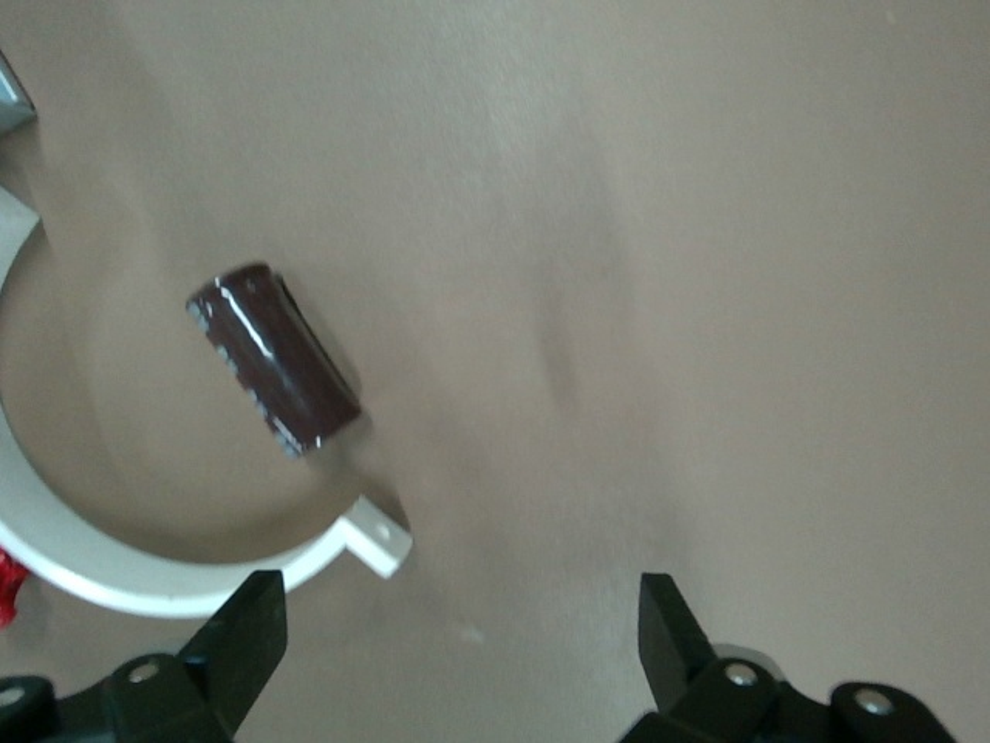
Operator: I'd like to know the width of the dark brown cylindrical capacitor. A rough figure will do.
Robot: 3 cm
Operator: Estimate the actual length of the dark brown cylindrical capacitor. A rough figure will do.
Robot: 6 cm
